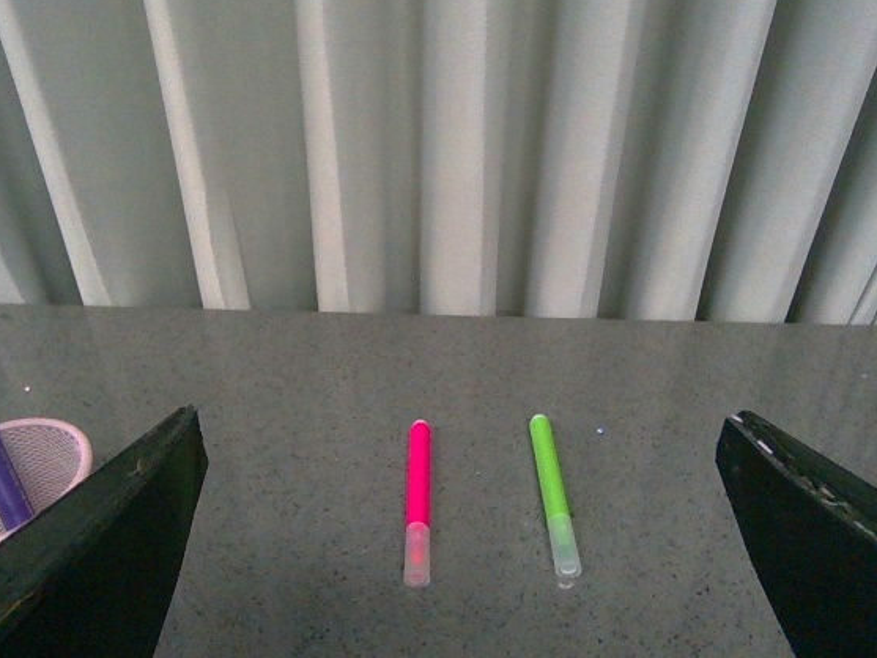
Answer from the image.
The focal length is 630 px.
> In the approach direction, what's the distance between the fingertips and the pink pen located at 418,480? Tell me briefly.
0.230 meters forward.
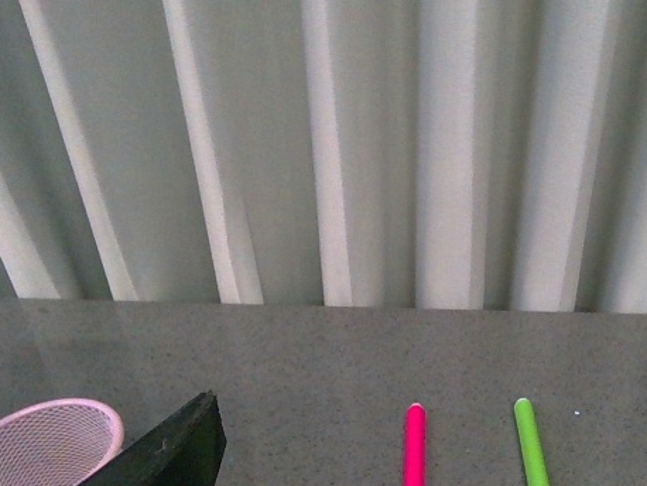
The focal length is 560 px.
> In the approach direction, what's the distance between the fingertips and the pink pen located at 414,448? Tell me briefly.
0.241 meters forward.
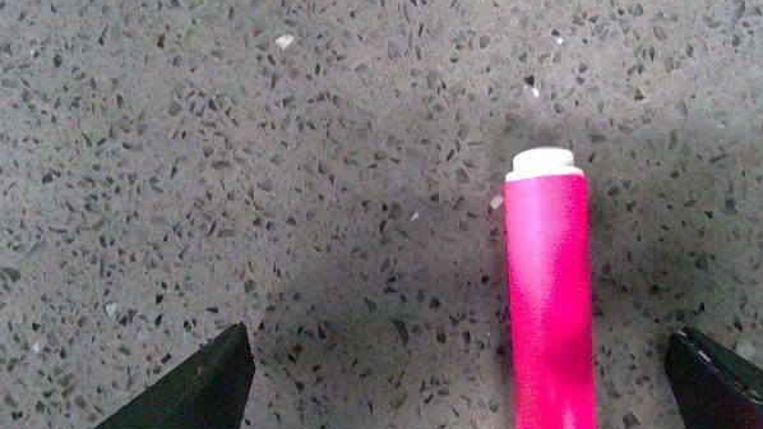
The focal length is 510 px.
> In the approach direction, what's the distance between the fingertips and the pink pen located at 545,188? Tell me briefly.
0.007 meters forward.
